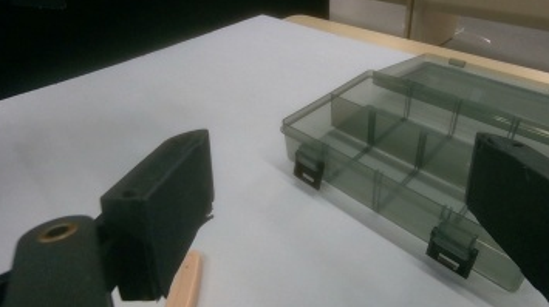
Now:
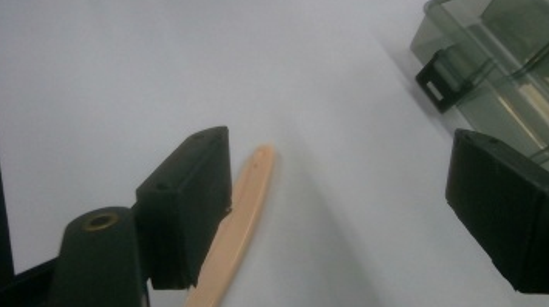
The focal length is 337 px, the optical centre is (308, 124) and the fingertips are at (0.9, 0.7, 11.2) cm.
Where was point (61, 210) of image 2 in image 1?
out of view
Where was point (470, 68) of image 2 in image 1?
[316, 152]
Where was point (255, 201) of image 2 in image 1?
[190, 290]
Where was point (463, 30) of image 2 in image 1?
[312, 137]
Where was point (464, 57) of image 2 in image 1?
[310, 148]
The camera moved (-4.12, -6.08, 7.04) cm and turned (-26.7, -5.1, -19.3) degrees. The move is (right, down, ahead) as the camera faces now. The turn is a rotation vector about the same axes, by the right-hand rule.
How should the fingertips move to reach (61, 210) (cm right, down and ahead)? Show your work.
Same point in image 1: out of view, so can't triangulate
Estimated depth: about 14.9 cm
Right of the camera: about -11.1 cm
Down from the camera: about 3.8 cm
From the fingertips = (right, down, depth) - fingertips = (-11.1, 3.8, 14.9) - (0.9, 0.7, 11.2) = (-12.0, 3.1, 3.7) cm
Between the fingers? no
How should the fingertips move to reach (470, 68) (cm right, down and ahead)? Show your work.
Same point in image 1: (316, 152)
Lens distortion: small
Without the rotation = (316, 152) rotated by (26.7, 5.1, 19.3) degrees = (365, -2)
Disparity in x = 365 - 470 = -105 px
Pixels from centre = 365 - 308 = 57 px
Depth = (focal length * move right - pixels from centre * move ahead) / disparity = (337 * (-4.12) - 57 * 7.04) / (-105) = (-1388.44 - 401.28) / (-105) = -1789.72 / (-105) = 17.0 cm
Right of the camera = (x - centre x) * depth / focal length = (470 - 308) * 17.0 / 337 = 8.2 cm
Down from the camera = (y - centre y) * depth / focal length = (68 - 124) * 17.0 / 337 = -2.8 cm
From the fingertips = (right, down, depth) - fingertips = (8.2, -2.8, 17.0) - (0.9, 0.7, 11.2) = (7.3, -3.5, 5.8) cm
Between the fingers? no
